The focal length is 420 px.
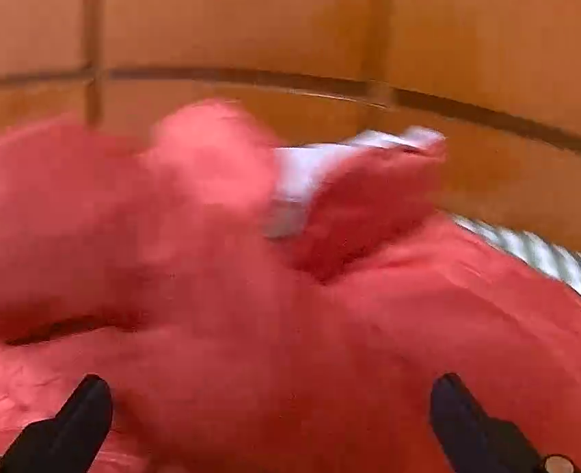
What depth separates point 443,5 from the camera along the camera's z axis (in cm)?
34.3

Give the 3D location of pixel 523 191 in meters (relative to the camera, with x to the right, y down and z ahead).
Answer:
(0.255, -0.053, 0.409)

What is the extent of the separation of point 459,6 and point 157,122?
359 millimetres

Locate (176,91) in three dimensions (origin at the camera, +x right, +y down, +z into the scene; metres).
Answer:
(-0.128, -0.168, 0.452)

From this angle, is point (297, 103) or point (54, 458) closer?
point (54, 458)

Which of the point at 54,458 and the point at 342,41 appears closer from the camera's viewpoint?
the point at 54,458

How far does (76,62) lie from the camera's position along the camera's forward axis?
0.458 metres

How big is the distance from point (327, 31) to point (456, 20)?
0.129 m

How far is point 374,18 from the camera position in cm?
36.7

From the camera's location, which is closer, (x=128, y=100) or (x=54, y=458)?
(x=54, y=458)

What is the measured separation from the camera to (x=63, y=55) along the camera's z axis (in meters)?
0.457

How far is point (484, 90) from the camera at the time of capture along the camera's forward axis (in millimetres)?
371

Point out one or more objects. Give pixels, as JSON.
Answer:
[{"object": "jacket", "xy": [338, 328]}]

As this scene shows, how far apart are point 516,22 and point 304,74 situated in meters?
0.226

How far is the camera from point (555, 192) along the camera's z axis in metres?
0.395

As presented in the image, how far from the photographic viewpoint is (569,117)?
1.164 feet

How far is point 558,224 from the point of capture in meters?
0.412

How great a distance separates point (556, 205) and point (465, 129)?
5.37 inches
